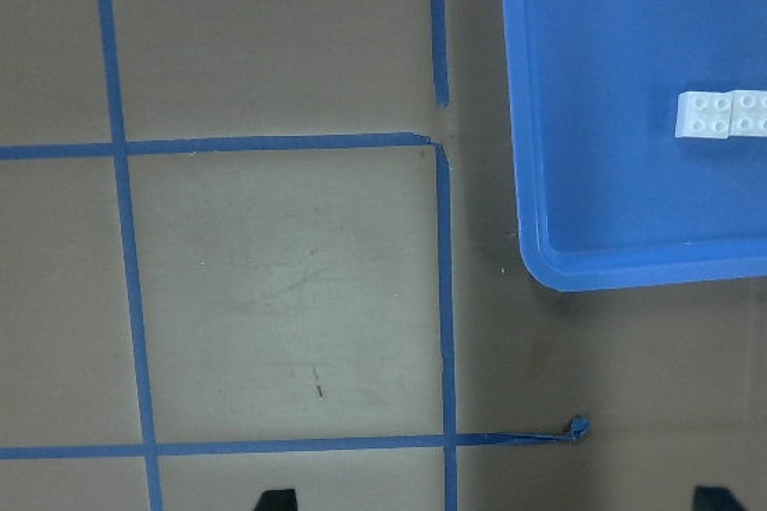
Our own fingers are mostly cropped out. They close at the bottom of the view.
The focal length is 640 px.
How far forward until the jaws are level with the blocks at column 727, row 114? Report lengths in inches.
12.6
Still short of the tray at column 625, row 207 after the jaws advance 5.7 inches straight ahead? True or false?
True.
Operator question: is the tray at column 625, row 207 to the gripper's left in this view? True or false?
False.
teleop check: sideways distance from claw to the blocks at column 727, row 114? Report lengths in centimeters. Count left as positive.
-18.5
